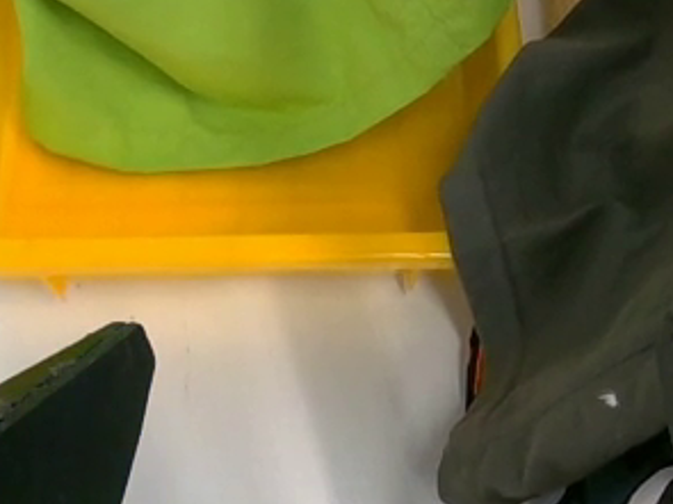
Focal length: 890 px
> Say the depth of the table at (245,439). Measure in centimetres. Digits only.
37.0
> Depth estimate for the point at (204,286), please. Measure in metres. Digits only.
0.394
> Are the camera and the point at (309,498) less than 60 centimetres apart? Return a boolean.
True
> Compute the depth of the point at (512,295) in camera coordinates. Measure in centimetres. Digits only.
33.4
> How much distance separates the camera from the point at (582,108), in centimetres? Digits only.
35.4
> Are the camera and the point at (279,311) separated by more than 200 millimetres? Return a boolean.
True
